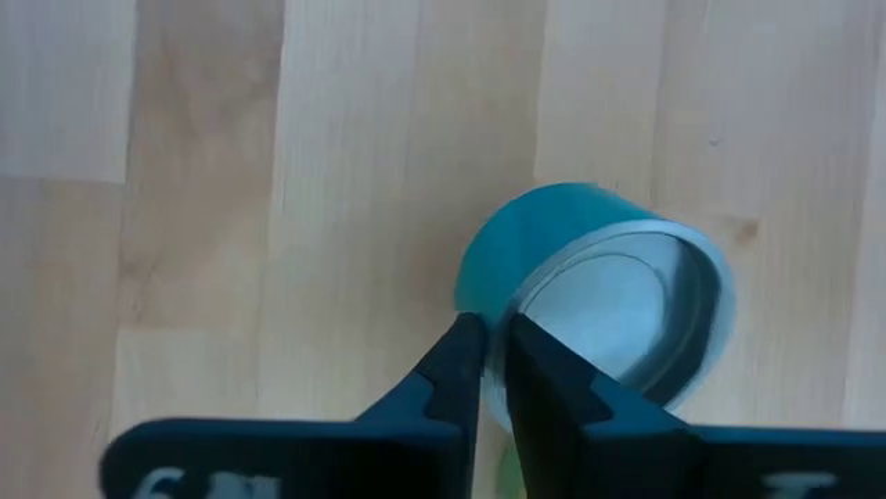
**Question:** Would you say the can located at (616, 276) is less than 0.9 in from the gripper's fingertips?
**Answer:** No.

